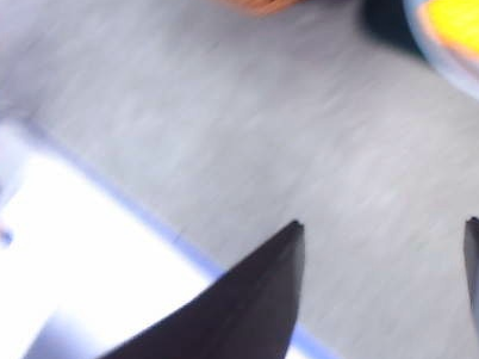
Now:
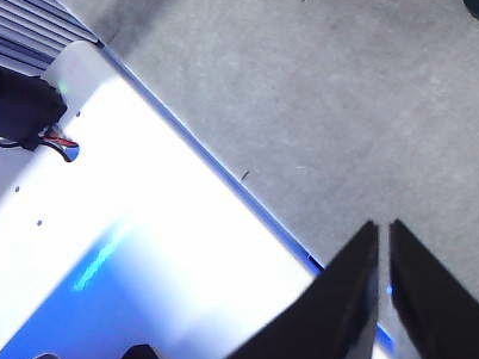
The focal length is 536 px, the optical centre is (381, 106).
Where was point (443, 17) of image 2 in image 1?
[347, 46]
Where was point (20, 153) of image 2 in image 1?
out of view
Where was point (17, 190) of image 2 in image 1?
out of view
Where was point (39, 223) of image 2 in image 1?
out of view
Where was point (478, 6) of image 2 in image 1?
[377, 30]
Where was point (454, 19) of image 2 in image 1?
[358, 46]
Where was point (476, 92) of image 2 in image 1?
[388, 115]
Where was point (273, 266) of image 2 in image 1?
hidden
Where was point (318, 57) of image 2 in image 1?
[234, 105]
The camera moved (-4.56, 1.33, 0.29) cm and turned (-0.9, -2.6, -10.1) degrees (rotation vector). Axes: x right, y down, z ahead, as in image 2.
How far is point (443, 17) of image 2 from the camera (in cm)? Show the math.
In image 1: (347, 46)
Lens distortion: small
With the camera's turn undone = (347, 46) rotated by (0.9, 2.6, 10.1) degrees = (383, 35)
Disparity in x = 383 - 443 = -60 px
Pixels from centre = 383 - 381 = 2 px
Depth = (focal length * move right - pixels from centre * move ahead) / disparity = (536 * (-4.56) - 2 * 0.29) / (-60) = (-2444.16 - 0.58) / (-60) = -2444.74 / (-60) = 40.7 cm
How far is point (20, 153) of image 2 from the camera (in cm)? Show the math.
In image 1: out of view, so can't triangulate
Depth: about 53.3 cm
